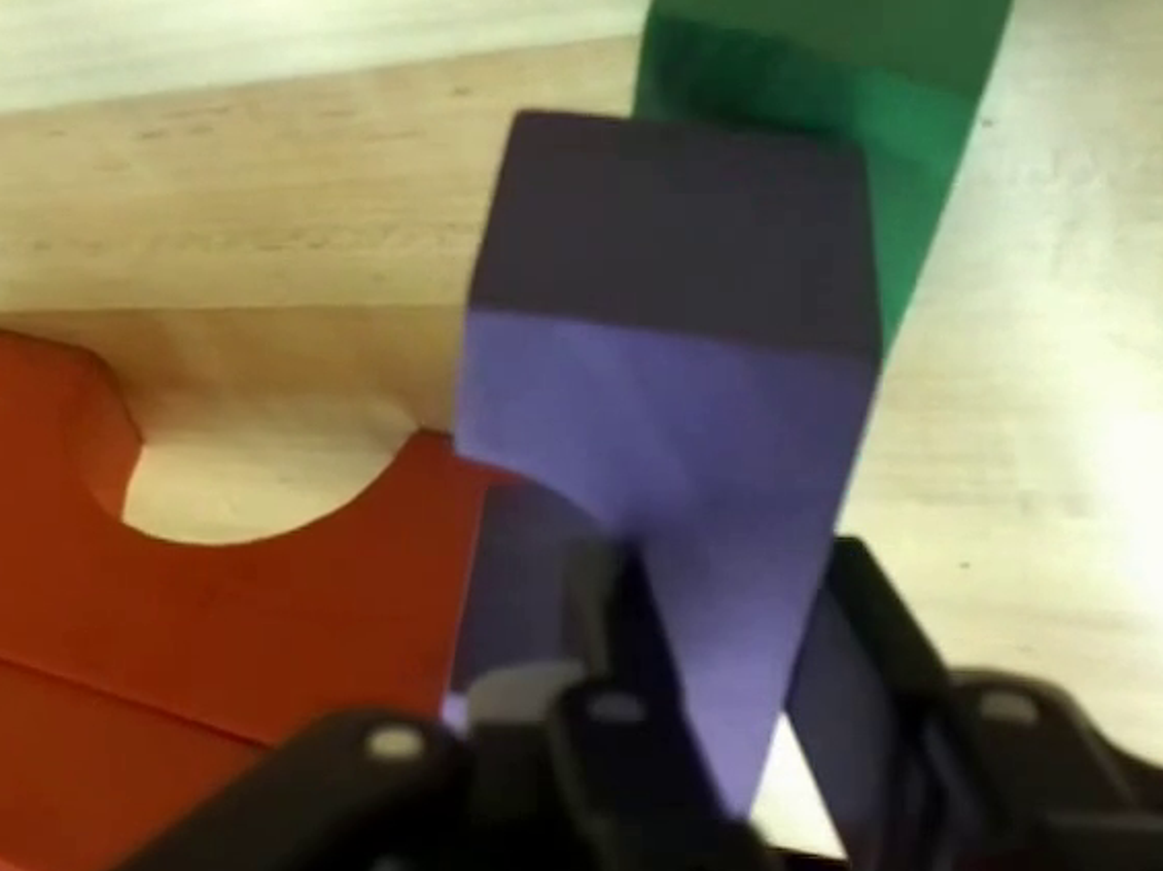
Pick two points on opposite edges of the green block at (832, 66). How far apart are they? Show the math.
Real size ≈ 3.5 cm
Edges: (652, 5), (977, 116)
Size in pixels = √((977 − 652)² + (116 − 5)²) = 343 px
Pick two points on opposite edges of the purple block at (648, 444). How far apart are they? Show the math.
Real size ≈ 3.8 cm
Edges: (456, 396), (844, 493)
Size in pixels = √((844 − 456)² + (493 − 396)²) = 400 px
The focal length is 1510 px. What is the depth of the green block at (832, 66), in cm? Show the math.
Distance = focal length × real size ÷ size in pixels = 1510 × 3.5 ÷ 343 = 15.4 cm
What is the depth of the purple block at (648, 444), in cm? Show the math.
Distance = focal length × real size ÷ size in pixels = 1510 × 3.8 ÷ 400 = 14.3 cm
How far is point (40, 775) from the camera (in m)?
0.275
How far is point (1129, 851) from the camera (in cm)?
10.0
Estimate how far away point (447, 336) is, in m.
0.281
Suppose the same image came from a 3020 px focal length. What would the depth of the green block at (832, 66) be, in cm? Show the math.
Distance = focal length × real size ÷ size in pixels = 3020 × 3.5 ÷ 343 = 30.8 cm
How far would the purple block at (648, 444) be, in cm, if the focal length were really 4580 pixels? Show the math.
Distance = focal length × real size ÷ size in pixels = 4580 × 3.8 ÷ 400 = 43.5 cm
